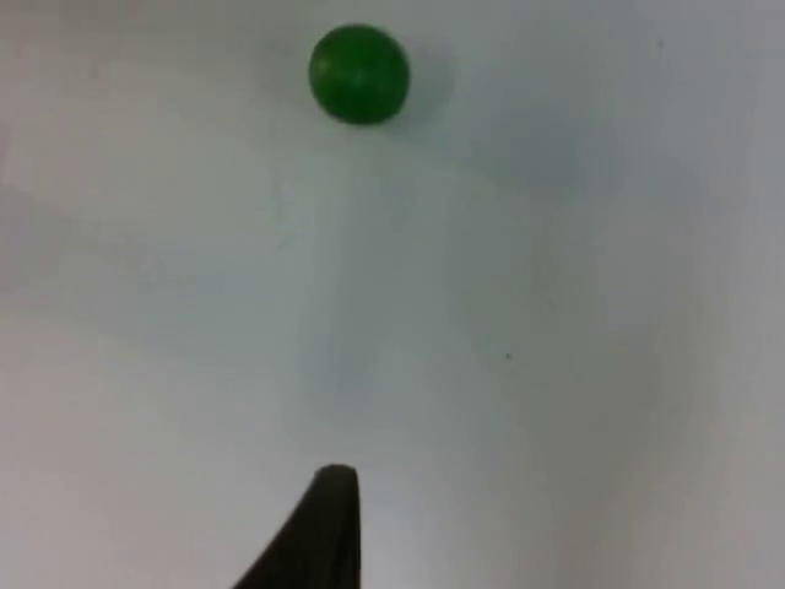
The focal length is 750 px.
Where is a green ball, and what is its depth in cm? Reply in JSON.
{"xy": [357, 74], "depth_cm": 32.4}
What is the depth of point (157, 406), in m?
0.34
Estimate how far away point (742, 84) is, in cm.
36.1
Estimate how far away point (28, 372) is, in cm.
33.8
